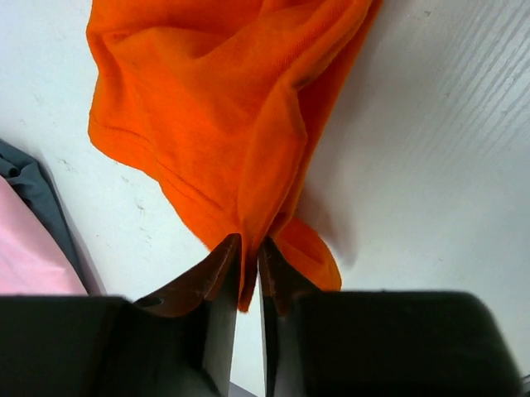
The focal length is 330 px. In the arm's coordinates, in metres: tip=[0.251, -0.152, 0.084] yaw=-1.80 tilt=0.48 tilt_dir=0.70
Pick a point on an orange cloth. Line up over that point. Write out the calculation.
Orange cloth: at (216, 94)
Spot straight below the gripper: (296, 171)
Offset right in the image ≈ -0.035 m
Offset up in the image ≈ 0.052 m
Image right, in the arm's axes = (cos(yaw), sin(yaw)) = (cos(-1.80), sin(-1.80)) = (-0.227, -0.974)
Image up, in the arm's axes = (-sin(yaw), cos(yaw)) = (0.974, -0.227)
Move = offset right × image right + offset up × image up = -0.035 × (-0.227, -0.974) + 0.052 × (0.974, -0.227) = (0.059, 0.022) m
Goal = tip + move = (0.251, -0.152) + (0.059, 0.022) = (0.310, -0.130) m
Length of the move = √(0.059² + 0.022²) = 0.063 m
Lined up already (within 0.02 m)? 0.063 ≥ 0.02, so no
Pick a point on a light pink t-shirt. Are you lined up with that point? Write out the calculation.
Light pink t-shirt: at (36, 268)
Spot straight below the gripper: (296, 171)
Offset right in the image ≈ -0.287 m
Offset up in the image ≈ -0.169 m
Image right, in the arm's axes = (cos(yaw), sin(yaw)) = (cos(-1.80), sin(-1.80)) = (-0.227, -0.974)
Image up, in the arm's axes = (-sin(yaw), cos(yaw)) = (0.974, -0.227)
Move = offset right × image right + offset up × image up = -0.287 × (-0.227, -0.974) + (-0.169) × (0.974, -0.227) = (-0.099, 0.318) m
Goal = tip + move = (0.251, -0.152) + (-0.099, 0.318) = (0.152, 0.166) m
Length of the move = √((-0.099)² + 0.318²) = 0.333 m
Lined up (within 0.02 m)? 0.333 ≥ 0.02, so no
